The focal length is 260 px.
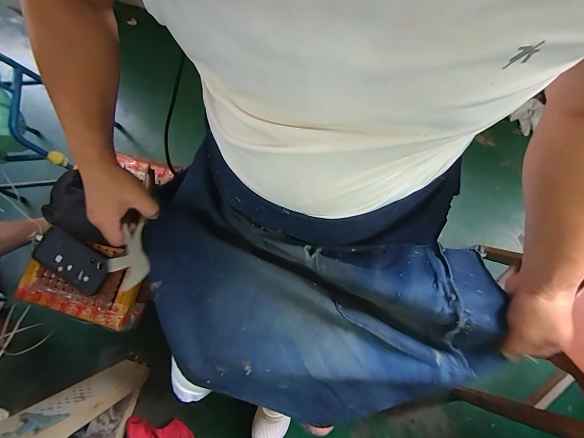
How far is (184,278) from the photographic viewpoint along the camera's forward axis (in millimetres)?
388

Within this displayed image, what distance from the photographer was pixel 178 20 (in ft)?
0.703

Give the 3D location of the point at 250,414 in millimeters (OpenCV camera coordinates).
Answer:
(-144, 684, 896)

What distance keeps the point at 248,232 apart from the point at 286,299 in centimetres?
11.5

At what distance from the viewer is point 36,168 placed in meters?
0.973

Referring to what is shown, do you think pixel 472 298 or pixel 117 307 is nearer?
pixel 472 298

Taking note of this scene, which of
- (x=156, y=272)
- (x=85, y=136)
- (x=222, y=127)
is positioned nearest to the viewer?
(x=222, y=127)

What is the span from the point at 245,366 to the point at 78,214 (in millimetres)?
415

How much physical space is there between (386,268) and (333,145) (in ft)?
0.751

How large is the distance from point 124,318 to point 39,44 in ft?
1.526

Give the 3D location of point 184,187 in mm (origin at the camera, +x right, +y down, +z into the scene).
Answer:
(-185, -55, 442)

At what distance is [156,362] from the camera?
94.1cm

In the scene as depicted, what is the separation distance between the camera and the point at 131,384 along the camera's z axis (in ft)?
2.555

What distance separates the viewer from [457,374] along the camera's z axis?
35.6 cm

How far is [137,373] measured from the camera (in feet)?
2.746

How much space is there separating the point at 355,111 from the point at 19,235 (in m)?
1.097

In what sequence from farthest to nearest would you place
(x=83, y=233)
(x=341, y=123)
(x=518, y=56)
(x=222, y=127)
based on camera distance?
(x=83, y=233)
(x=222, y=127)
(x=341, y=123)
(x=518, y=56)

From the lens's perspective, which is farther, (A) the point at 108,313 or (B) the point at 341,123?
(A) the point at 108,313

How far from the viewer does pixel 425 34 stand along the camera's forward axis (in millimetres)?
158

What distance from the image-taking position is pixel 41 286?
529 millimetres

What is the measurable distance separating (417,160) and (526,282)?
24.7cm

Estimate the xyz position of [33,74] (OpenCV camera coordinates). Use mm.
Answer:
(-868, -484, 858)
